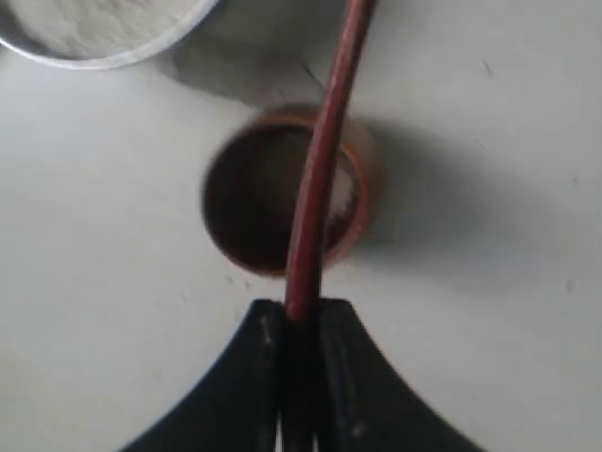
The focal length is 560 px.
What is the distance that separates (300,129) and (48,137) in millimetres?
152

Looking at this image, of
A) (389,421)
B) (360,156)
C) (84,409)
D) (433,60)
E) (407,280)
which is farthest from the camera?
(84,409)

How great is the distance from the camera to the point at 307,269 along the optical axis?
105 millimetres

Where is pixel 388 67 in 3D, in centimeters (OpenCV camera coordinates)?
(4.3, -7.7, 26.8)

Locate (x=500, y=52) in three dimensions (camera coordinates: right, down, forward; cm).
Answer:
(9.3, -8.1, 25.7)

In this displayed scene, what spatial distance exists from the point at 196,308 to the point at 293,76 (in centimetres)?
13.7

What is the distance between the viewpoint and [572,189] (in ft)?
0.86

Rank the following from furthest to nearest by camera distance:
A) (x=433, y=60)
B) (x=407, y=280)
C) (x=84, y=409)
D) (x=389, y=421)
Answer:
(x=84, y=409) > (x=407, y=280) > (x=433, y=60) > (x=389, y=421)

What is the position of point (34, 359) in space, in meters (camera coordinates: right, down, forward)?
(-0.158, 0.079, 0.340)

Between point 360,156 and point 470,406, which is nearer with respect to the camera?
point 360,156

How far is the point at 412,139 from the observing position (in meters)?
0.27

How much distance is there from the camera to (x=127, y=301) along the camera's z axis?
0.32 meters

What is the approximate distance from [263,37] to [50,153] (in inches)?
5.36

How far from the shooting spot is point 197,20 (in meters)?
0.22

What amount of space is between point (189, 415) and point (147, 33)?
198 millimetres

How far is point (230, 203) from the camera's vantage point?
0.24m

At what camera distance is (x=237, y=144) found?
21.7cm

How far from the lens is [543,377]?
0.28 m

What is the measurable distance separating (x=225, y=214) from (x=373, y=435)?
0.17m

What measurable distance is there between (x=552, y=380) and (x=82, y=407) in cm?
26.2

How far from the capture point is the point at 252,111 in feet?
0.93

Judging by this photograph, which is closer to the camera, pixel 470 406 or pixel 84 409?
pixel 470 406

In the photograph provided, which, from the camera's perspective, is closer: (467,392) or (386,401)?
(386,401)
